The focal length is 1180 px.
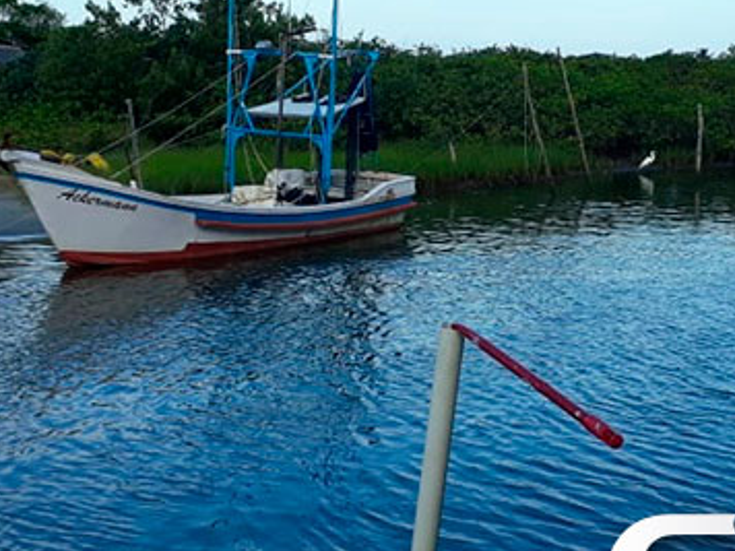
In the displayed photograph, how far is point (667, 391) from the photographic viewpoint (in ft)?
59.2

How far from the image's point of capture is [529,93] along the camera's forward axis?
188 feet

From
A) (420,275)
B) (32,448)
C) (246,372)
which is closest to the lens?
(32,448)

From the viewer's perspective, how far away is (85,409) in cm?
1717

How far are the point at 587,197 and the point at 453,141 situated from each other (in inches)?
305

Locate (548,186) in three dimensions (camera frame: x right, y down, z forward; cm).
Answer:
(790, -388, 5126)

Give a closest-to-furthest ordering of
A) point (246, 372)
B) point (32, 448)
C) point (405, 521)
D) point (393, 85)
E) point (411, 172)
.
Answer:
point (405, 521) → point (32, 448) → point (246, 372) → point (411, 172) → point (393, 85)

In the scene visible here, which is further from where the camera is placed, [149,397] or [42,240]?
[42,240]

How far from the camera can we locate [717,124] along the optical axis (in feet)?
206

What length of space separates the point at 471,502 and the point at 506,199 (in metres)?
33.6

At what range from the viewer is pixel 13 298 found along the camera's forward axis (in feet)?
82.3

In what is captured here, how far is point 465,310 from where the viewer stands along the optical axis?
977 inches

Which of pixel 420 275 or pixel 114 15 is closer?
pixel 420 275

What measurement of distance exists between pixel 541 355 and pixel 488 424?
432 cm

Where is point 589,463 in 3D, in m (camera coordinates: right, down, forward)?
(2.77, 2.34, 14.77)

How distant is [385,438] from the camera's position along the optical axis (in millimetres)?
15938

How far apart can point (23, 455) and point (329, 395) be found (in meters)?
4.85

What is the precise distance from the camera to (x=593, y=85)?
6281 centimetres

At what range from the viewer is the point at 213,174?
38.8 m

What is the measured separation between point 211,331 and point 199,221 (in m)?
7.48

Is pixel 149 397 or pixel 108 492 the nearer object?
pixel 108 492

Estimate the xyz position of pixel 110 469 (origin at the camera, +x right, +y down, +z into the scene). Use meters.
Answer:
(-3.13, 2.36, 14.60)

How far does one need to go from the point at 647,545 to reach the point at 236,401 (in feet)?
25.6
